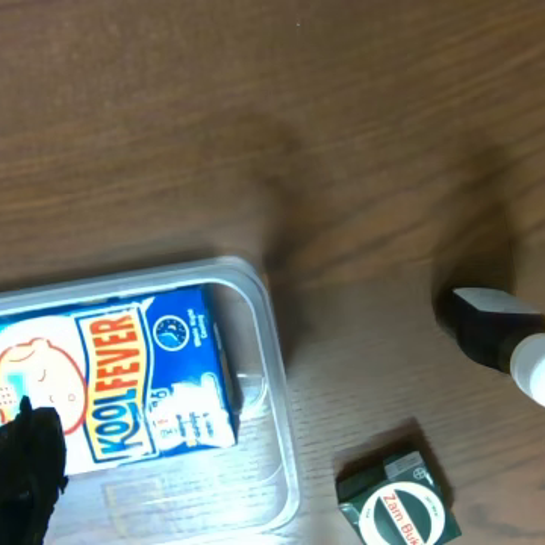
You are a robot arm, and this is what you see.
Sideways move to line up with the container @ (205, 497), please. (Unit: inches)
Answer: left 2.9
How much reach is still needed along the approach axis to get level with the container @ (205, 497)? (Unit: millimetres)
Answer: 177
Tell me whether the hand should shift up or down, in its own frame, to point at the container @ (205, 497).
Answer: down
